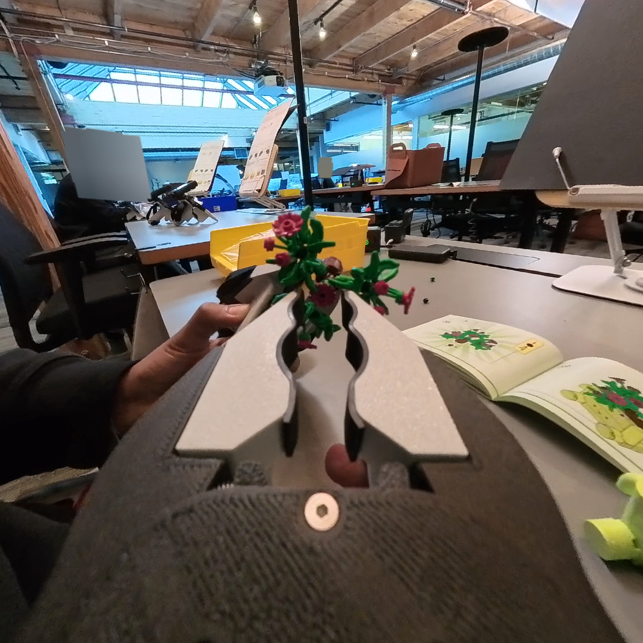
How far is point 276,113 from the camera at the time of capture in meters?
1.369

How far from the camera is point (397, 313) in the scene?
1.334ft

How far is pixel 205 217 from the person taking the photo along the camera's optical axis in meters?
1.177

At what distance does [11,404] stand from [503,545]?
11.72 inches

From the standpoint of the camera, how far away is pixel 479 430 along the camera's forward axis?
0.068 metres

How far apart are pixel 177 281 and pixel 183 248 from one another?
0.100 m

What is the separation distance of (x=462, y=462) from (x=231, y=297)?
213mm

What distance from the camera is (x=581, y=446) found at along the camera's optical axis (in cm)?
19.6

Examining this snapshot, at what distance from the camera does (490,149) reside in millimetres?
2324

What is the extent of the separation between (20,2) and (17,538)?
6.857 m

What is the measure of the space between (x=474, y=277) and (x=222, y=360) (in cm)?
53.8

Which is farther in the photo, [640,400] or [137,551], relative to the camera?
[640,400]

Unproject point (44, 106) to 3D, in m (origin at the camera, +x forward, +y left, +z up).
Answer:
(4.135, 4.111, 3.207)

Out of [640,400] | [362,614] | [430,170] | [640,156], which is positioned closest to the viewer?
[362,614]

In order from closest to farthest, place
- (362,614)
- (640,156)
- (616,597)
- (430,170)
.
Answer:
1. (362,614)
2. (616,597)
3. (640,156)
4. (430,170)

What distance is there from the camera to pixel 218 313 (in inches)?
8.74

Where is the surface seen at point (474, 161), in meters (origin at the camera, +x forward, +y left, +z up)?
(3.349, -1.842, 1.940)

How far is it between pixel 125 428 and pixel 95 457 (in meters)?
0.029

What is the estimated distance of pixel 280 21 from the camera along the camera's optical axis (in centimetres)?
471.5

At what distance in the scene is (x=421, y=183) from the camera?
2313 millimetres

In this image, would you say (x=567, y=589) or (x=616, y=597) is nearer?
(x=567, y=589)

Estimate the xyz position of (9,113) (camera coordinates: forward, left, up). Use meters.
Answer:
(4.777, 5.348, 3.582)
